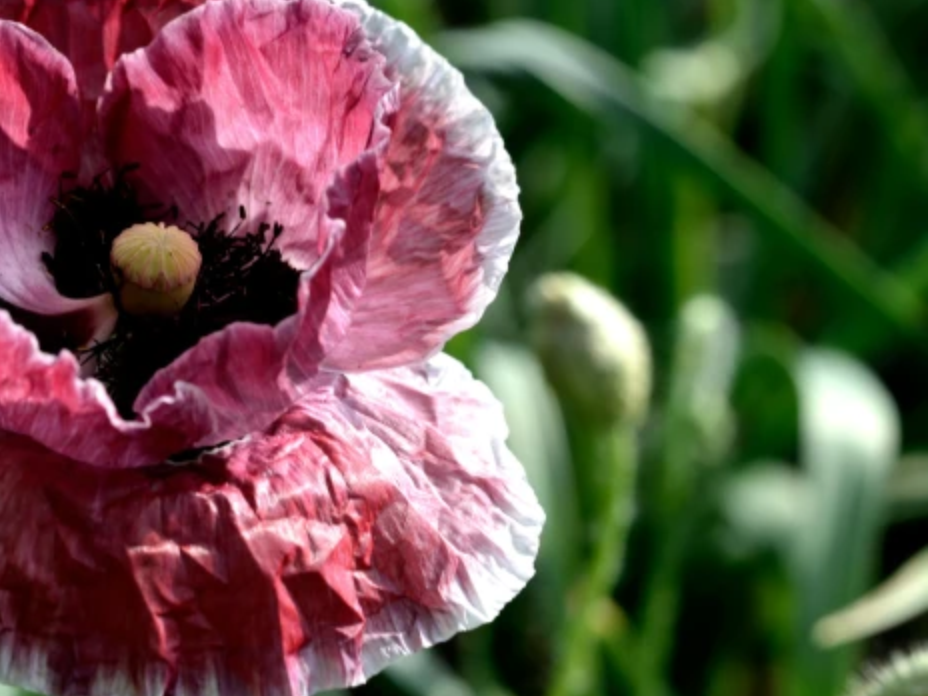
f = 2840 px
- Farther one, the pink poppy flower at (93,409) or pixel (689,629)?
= pixel (689,629)
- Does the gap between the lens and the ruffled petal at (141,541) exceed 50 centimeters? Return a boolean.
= false
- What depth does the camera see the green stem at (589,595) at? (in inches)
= 11.8
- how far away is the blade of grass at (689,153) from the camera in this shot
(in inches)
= 14.5
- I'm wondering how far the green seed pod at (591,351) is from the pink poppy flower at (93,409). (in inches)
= 4.0
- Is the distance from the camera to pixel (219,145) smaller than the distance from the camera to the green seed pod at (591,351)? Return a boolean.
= true
